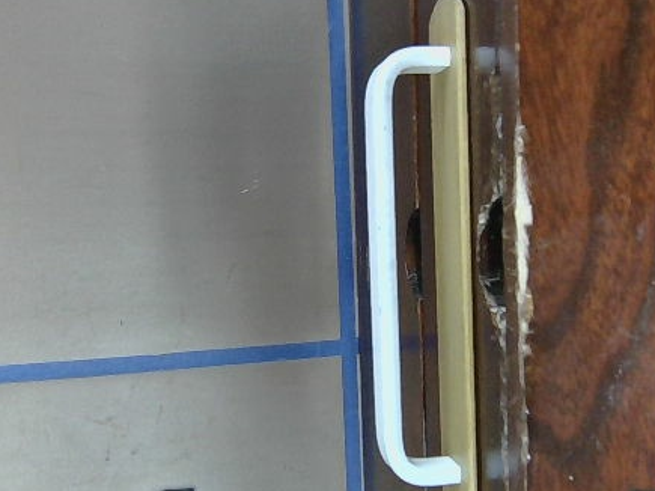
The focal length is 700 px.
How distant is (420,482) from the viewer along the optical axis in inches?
10.48

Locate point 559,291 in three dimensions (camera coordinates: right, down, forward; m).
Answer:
(0.076, 0.015, 0.228)

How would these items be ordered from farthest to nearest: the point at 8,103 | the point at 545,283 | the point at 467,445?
1. the point at 8,103
2. the point at 467,445
3. the point at 545,283

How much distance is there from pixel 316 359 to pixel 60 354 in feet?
0.485

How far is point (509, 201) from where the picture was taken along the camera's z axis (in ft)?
0.755

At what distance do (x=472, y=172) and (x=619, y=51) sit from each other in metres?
0.063

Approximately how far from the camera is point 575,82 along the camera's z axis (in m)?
0.228

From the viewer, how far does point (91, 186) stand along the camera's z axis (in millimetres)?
399

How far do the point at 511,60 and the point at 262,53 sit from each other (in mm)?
221

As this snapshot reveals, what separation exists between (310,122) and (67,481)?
0.829 feet

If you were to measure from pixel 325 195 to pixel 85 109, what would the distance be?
0.145 m

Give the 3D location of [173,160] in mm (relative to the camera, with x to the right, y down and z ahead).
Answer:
(-89, -49, 408)

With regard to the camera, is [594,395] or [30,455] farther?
[30,455]

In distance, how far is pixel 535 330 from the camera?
0.742 feet

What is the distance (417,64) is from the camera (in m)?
0.265

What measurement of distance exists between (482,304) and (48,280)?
254 mm

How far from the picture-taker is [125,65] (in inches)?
15.85

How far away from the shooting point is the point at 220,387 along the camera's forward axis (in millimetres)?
414

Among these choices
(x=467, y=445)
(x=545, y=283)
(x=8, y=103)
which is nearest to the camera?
(x=545, y=283)

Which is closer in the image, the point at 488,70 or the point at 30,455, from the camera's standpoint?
the point at 488,70

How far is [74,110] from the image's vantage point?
0.397m

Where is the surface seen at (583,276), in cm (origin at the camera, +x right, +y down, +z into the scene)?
(8.5, 1.0, 22.9)
